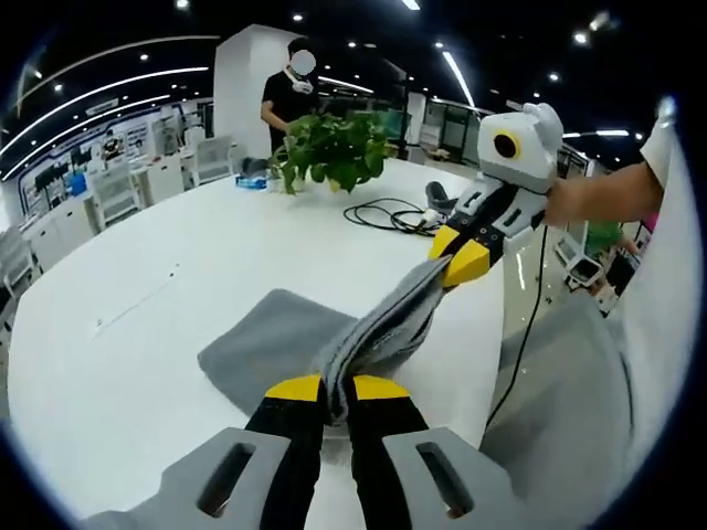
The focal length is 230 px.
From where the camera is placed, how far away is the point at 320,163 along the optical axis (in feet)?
2.022

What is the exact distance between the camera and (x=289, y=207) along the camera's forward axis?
2.272 feet

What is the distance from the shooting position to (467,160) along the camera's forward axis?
5217mm

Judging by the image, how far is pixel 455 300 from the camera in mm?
401

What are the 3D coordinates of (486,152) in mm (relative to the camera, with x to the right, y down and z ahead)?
(137, -114, 177)

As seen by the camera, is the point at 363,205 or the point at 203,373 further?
the point at 363,205

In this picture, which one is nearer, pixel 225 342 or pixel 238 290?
pixel 225 342

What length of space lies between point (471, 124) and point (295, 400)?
22.712ft

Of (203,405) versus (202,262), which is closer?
(203,405)

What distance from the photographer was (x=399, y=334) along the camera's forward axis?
145 mm

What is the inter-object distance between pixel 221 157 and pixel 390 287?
2.688 metres

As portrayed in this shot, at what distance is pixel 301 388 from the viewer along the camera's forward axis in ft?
0.301

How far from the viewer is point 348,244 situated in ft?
1.737

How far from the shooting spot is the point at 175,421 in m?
0.180

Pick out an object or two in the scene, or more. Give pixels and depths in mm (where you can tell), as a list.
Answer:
- potted green plant (331, 149): 601 mm
- white table (145, 298): 327 mm
- grey towel (277, 337): 291 mm
- black cable (387, 213)
- person (289, 94): 1197 mm

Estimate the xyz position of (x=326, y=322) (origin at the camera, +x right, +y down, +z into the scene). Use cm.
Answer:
(-2.8, 7.4, 32.2)

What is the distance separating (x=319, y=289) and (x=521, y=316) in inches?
78.47

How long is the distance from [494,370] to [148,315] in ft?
1.892
